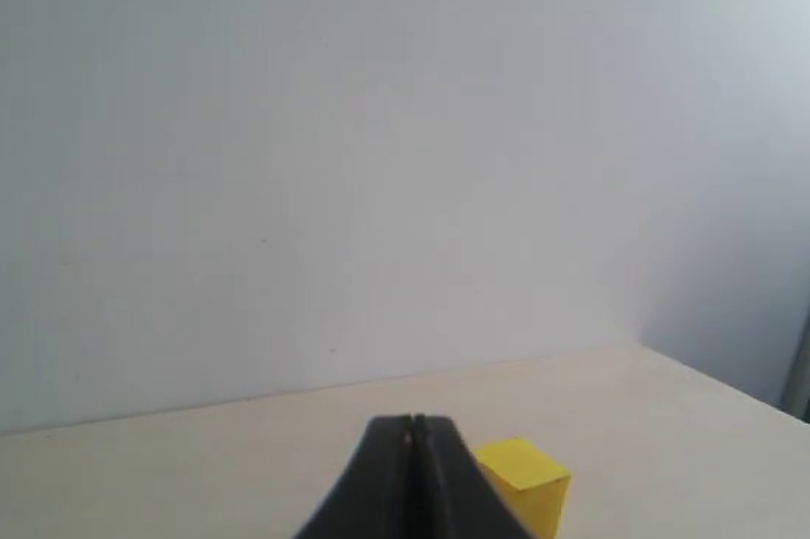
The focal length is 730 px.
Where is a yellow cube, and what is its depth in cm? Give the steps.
Location: (527, 484)
Edge pixels: (498, 441), (562, 517)
Apparent size = sqrt((562 - 498)^2 + (517 - 441)^2) = 99 px
Physical size: about 7.2 cm
Distance from the camera = focal length * physical size / apparent size = 730 * 7.2 / 99 = 53.1 cm
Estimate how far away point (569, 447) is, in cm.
71.6
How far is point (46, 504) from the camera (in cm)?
53.2
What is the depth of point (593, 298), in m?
0.923
